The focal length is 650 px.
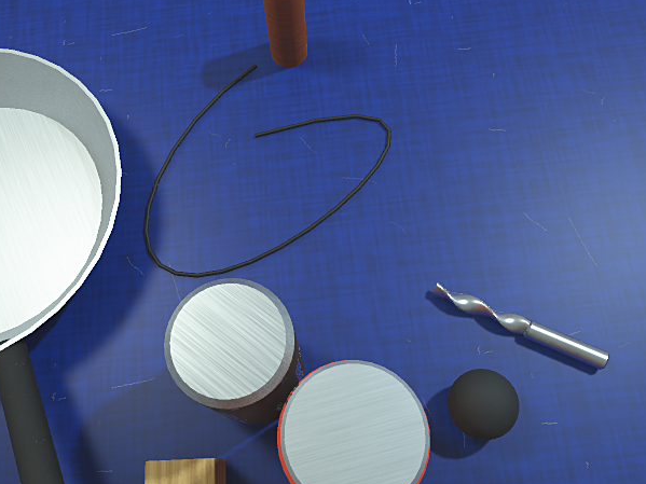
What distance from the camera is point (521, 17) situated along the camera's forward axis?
529mm

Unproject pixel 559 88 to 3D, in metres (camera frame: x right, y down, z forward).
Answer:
(0.181, -0.118, 0.507)

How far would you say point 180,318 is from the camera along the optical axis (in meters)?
0.33

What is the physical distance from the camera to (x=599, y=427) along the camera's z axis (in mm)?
424

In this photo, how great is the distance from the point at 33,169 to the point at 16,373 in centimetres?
16.8

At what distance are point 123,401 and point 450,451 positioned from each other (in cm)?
21.7

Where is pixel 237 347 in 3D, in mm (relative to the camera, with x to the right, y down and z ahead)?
(-42, 52, 322)

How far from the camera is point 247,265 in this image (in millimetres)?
464

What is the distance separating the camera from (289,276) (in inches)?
18.13

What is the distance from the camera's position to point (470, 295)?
446 millimetres

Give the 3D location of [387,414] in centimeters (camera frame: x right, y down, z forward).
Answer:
(2.9, 7.8, 29.9)

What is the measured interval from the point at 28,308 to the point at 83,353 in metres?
0.05

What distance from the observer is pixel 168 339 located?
32.5cm

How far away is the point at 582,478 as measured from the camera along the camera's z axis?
16.32 inches

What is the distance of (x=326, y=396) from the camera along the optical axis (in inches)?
11.88
